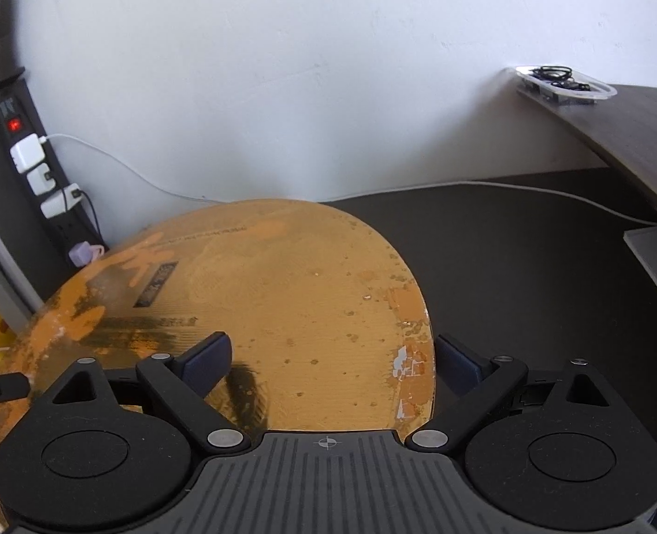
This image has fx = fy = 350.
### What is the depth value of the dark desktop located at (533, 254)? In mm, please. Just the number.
292

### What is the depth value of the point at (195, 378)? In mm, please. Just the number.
103

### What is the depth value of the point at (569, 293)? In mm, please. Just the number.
243

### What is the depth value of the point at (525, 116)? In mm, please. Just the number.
333

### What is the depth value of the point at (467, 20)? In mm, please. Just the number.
278

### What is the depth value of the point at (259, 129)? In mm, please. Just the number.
400

